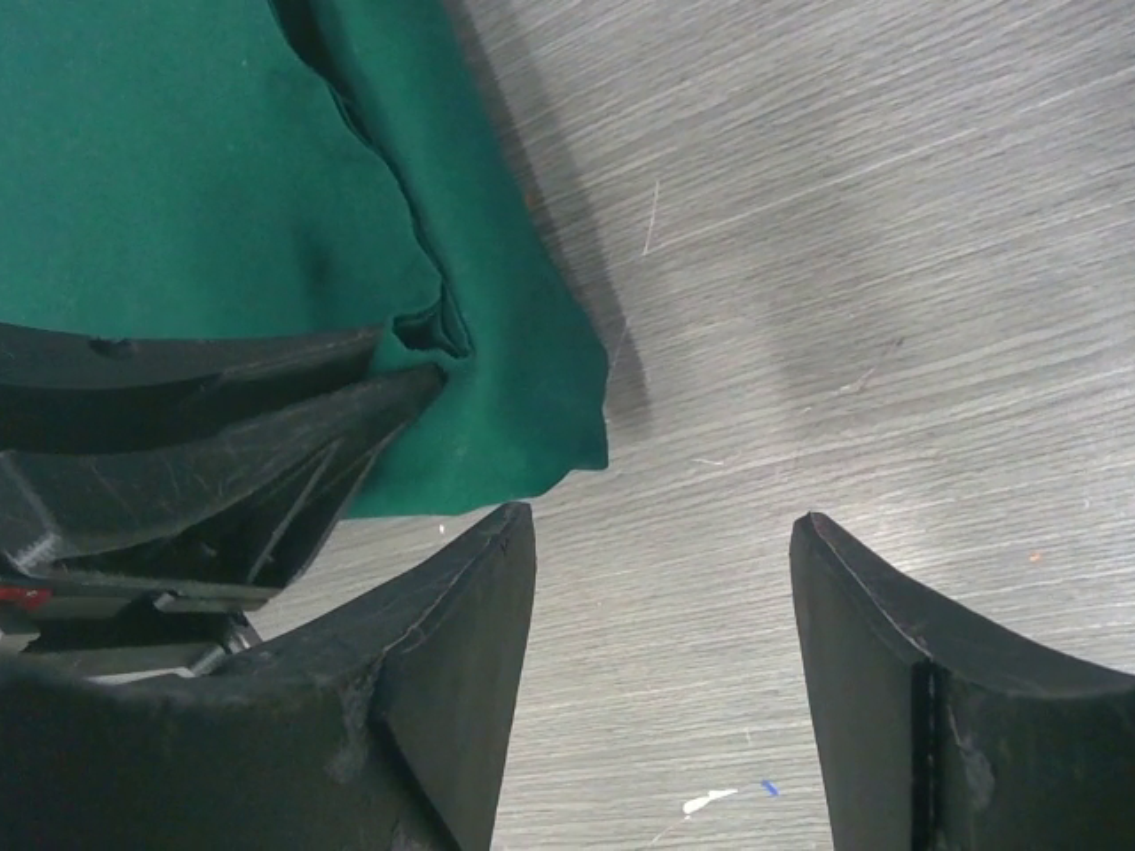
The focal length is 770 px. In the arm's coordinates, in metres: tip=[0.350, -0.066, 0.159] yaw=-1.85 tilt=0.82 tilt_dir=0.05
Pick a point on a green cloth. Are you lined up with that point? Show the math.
Green cloth: pixel (169, 202)
Where the gripper would land, going straight down: (794, 444)
Error right in the picture ≈ -0.222 m
Error up in the picture ≈ 0.090 m
Picture right, in the arm's axes = (cos(yaw), sin(yaw)) = (cos(-1.85), sin(-1.85)) = (-0.276, -0.961)
Picture up, in the arm's axes = (-sin(yaw), cos(yaw)) = (0.961, -0.276)
Move = error right × picture right + error up × picture up = -0.222 × (-0.276, -0.961) + 0.090 × (0.961, -0.276) = (0.148, 0.189) m
Target = tip + move = (0.350, -0.066) + (0.148, 0.189) = (0.498, 0.123) m
Length of the move = √(0.148² + 0.189²) = 0.240 m
Lined up (within 0.02 m)? 0.240 ≥ 0.02, so no
